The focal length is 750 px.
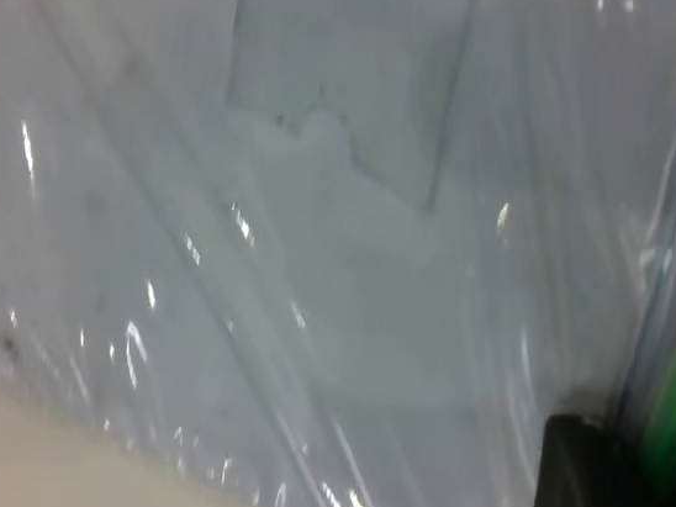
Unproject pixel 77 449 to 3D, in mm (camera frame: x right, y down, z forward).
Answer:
(-80, 60, 226)

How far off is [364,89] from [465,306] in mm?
63

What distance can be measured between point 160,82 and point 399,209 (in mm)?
73

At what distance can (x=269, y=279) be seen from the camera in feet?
0.68

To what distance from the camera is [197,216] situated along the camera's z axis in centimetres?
20.6

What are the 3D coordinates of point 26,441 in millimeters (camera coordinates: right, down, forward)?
(-96, 58, 228)

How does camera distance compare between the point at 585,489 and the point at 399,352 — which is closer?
the point at 585,489

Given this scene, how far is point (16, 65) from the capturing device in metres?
0.21

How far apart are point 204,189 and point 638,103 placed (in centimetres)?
11.2

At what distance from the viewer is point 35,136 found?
0.21 metres

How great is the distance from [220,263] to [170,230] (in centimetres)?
1.7

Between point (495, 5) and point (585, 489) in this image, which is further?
point (495, 5)

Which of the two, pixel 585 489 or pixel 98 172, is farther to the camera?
pixel 98 172

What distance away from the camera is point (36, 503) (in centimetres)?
23.1

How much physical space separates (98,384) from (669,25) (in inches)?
7.04

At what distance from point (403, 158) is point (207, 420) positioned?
9.3 cm

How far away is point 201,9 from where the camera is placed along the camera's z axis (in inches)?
7.84

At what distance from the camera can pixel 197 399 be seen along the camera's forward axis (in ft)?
0.71

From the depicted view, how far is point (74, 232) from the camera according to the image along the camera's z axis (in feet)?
0.70

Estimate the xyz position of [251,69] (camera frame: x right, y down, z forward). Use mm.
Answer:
(-23, -49, 200)

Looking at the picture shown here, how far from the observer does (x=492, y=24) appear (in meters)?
0.19
